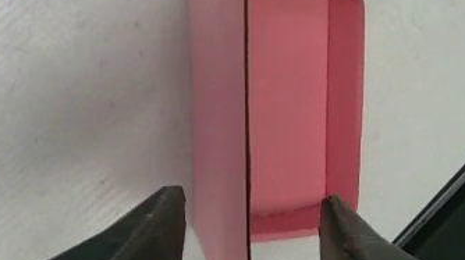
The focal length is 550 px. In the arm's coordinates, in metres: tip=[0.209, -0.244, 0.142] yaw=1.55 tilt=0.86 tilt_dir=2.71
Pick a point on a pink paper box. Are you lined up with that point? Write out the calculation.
Pink paper box: at (276, 34)
Spot straight below the gripper: (148, 147)
Gap right in the picture ≈ 0.066 m
Gap up in the picture ≈ 0.056 m
Picture right, in the arm's axes = (cos(yaw), sin(yaw)) = (cos(1.55), sin(1.55)) = (0.021, 1.000)
Picture up, in the arm's axes = (-sin(yaw), cos(yaw)) = (-1.000, 0.021)
Move = gap right × picture right + gap up × picture up = 0.066 × (0.021, 1.000) + 0.056 × (-1.000, 0.021) = (-0.055, 0.067) m
New position = tip + move = (0.209, -0.244) + (-0.055, 0.067) = (0.154, -0.177) m
Length of the move = √((-0.055)² + 0.067²) = 0.087 m
Lined up (within 0.02 m)? 0.087 ≥ 0.02, so no
